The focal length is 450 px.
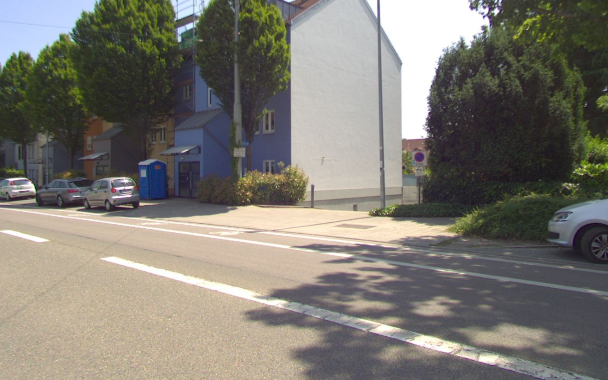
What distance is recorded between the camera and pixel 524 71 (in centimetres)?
1421

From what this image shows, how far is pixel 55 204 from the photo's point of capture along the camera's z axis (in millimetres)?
24581

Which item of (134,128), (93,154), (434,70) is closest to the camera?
(434,70)

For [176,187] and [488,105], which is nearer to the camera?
[488,105]

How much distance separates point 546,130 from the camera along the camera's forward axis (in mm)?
14281

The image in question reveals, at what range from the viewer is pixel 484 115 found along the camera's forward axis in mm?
14373

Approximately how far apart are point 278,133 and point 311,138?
74.7 inches

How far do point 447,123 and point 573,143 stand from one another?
399cm

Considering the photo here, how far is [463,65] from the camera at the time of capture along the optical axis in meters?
15.4

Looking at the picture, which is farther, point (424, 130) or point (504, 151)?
point (424, 130)

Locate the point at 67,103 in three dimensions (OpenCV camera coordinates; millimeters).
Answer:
(-18014, -6431, 33948)

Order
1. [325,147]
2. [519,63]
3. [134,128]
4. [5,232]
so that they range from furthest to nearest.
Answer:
[134,128] > [325,147] > [519,63] > [5,232]

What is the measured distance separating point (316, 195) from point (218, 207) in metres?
6.44

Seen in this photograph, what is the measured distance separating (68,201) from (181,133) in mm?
6906

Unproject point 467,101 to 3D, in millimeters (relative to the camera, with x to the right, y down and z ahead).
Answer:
(5228, -2748, 14181)

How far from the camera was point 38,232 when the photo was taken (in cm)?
1177

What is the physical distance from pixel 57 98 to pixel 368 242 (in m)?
32.4

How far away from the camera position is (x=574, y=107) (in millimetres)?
15164

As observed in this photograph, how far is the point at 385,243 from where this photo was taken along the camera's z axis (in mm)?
10581

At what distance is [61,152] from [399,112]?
1175 inches

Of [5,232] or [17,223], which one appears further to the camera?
[17,223]

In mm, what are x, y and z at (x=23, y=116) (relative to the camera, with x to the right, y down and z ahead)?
(-25584, -6498, 40702)

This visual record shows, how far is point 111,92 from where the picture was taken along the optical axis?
84.9ft
